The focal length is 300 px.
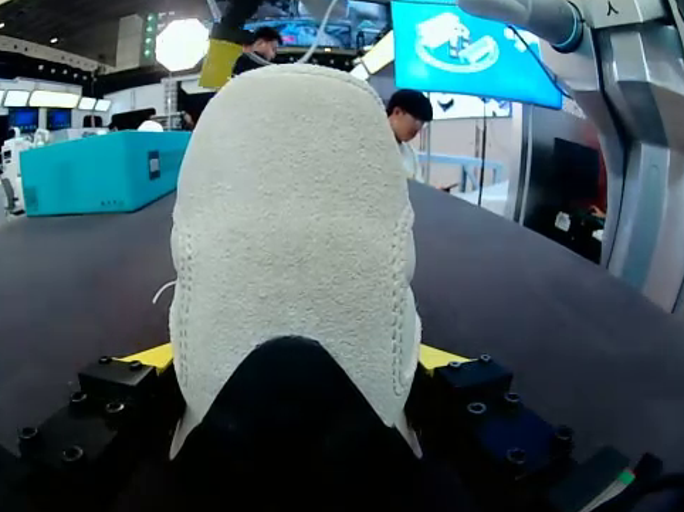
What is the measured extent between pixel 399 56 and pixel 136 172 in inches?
64.09

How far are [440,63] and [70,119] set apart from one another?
6302 mm

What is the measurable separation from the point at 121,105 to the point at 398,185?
21.496 feet

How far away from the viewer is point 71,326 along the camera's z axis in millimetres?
134

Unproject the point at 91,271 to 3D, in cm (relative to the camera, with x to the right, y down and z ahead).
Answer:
(-23.0, 2.1, 20.8)

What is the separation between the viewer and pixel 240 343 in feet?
0.212

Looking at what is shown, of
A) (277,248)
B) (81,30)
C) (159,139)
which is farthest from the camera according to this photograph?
(81,30)

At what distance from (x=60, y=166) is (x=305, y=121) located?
570mm

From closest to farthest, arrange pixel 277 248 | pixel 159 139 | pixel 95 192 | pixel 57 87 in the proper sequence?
1. pixel 277 248
2. pixel 95 192
3. pixel 159 139
4. pixel 57 87

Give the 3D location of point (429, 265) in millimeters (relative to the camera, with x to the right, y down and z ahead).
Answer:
(84, 10, 280)

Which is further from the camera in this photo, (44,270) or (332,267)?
(44,270)

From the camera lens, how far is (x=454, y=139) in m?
3.714

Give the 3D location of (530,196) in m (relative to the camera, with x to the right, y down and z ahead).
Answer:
(1.222, -0.343, 1.627)

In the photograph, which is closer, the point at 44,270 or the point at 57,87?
the point at 44,270

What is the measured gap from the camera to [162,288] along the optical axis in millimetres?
202

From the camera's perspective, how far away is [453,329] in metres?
0.184

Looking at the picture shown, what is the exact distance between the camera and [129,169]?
0.383 metres

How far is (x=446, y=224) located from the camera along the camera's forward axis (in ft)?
1.387

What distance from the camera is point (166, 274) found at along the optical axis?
0.226 meters

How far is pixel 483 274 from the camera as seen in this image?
26.6 centimetres

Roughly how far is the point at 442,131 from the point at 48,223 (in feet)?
14.487

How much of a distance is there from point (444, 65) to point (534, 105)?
1.864 feet
